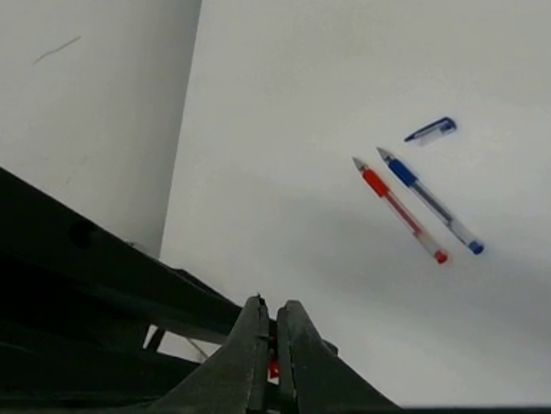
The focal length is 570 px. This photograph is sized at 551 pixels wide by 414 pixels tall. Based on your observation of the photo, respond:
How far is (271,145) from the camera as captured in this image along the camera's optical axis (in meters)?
0.635

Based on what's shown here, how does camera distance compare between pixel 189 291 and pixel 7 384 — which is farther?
pixel 189 291

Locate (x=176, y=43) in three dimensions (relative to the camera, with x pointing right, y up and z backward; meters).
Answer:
(-0.152, 0.250, -0.877)

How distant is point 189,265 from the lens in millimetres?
773

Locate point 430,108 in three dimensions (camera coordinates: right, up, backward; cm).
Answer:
(12.6, 8.0, -45.8)

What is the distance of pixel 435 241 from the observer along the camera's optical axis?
444 mm

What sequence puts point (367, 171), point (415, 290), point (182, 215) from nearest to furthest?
point (415, 290) < point (367, 171) < point (182, 215)

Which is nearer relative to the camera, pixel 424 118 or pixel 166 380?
pixel 166 380

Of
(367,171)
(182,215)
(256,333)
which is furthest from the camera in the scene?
(182,215)

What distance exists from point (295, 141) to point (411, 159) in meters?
0.161

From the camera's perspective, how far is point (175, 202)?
32.20 inches

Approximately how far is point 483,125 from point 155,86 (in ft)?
1.916

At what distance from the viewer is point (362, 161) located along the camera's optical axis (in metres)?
0.516

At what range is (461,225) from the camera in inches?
16.71

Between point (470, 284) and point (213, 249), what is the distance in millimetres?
380

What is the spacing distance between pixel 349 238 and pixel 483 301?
0.148m

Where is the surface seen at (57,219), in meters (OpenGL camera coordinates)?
(-0.060, -0.004, -0.155)

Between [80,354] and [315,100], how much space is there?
18.18 inches

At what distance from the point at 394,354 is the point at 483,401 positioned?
0.088 meters

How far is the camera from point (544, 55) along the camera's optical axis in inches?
15.04

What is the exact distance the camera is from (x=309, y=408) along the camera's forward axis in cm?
7.5

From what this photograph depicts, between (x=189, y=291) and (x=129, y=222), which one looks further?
(x=129, y=222)

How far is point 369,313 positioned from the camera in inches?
19.46
